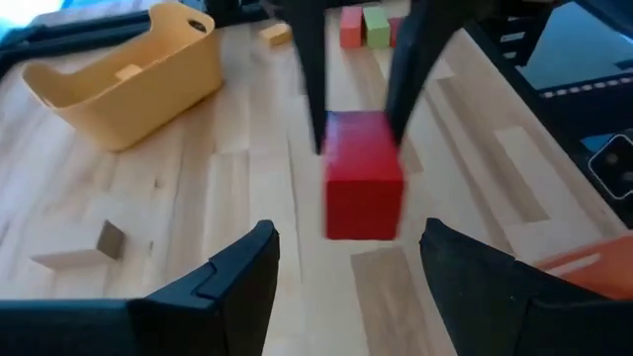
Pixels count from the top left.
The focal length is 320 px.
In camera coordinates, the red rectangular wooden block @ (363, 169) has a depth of 0.115 m.
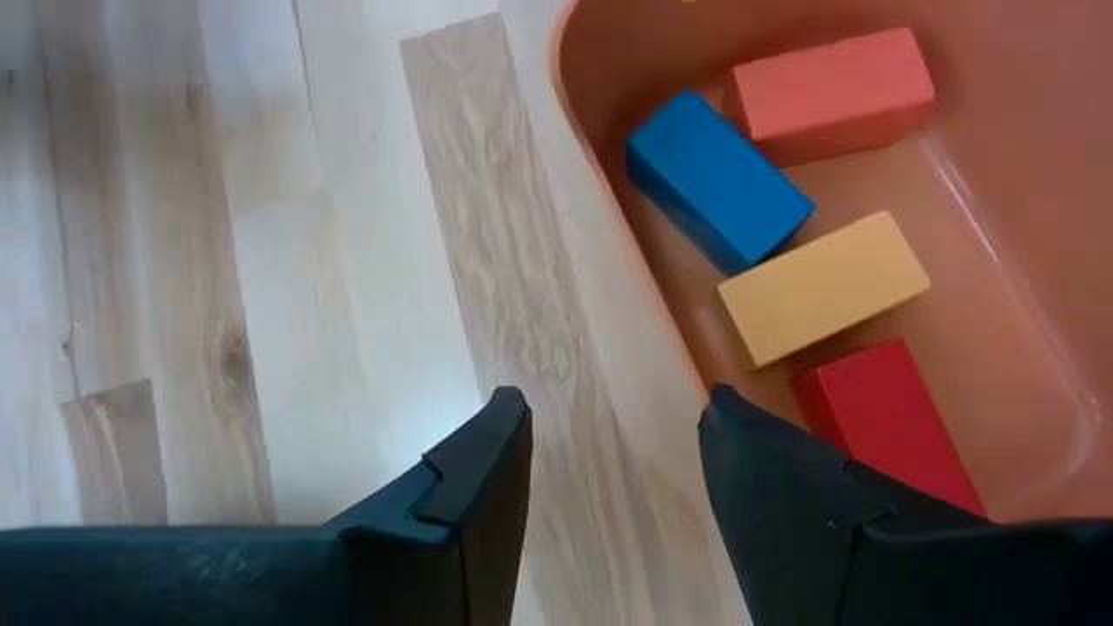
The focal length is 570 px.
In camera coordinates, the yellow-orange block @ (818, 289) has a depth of 0.175 m.
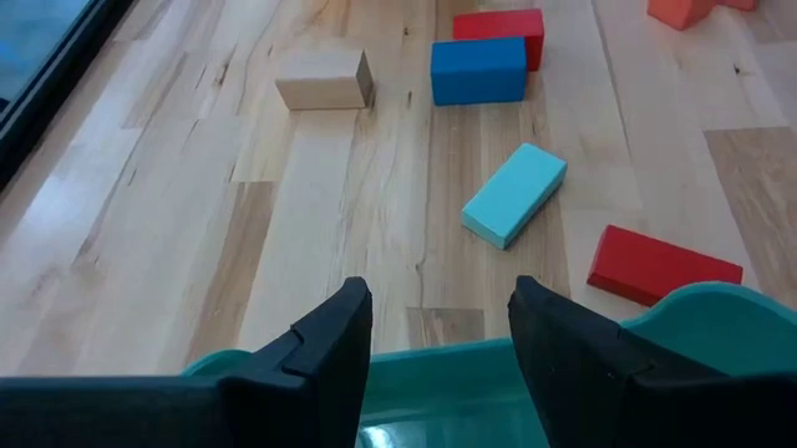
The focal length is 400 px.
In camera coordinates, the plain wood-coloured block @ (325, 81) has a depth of 0.273 m.
